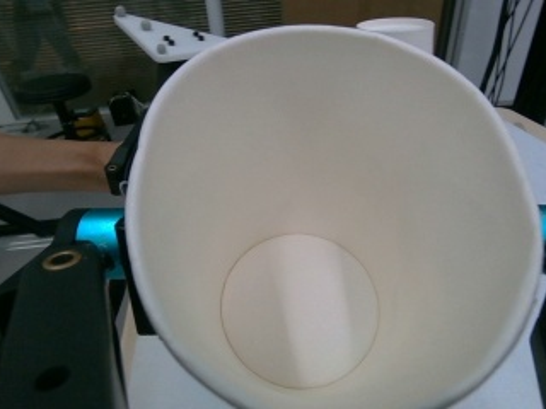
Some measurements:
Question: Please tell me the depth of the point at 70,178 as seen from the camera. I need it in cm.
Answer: 33.9 centimeters

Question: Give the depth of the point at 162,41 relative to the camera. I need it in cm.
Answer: 23.8 centimeters

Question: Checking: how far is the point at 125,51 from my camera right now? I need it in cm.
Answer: 185.1 centimeters

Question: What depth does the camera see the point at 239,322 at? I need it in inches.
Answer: 4.4 inches

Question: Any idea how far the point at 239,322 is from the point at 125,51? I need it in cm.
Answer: 204.6 centimeters

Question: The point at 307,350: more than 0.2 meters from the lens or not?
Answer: no

